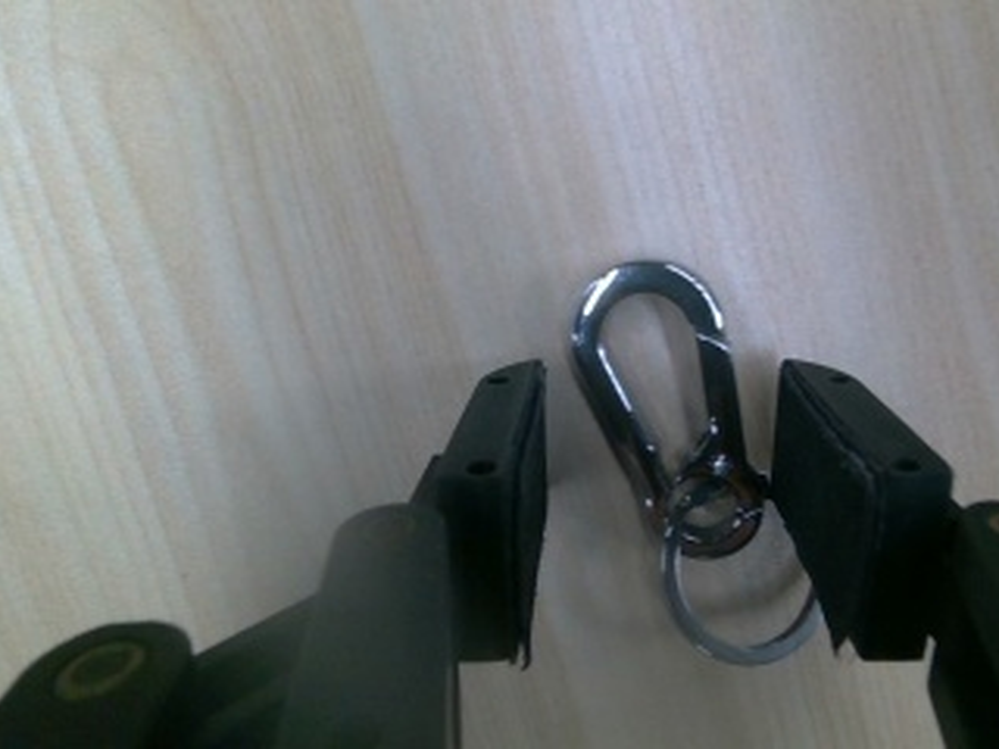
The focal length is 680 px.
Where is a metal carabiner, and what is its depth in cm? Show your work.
Position in the image: (716, 482)
Opposite edges: (627, 264), (706, 556)
Apparent size = √((706 - 627)² + (556 - 264)²) = 302 px
Actual size ≈ 5.0 cm
Distance from the camera = focal length × actual size / apparent size = 680 × 5.0 / 302 = 11.3 cm
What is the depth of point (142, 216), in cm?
10.3
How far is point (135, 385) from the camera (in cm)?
10.7
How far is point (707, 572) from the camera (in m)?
0.117
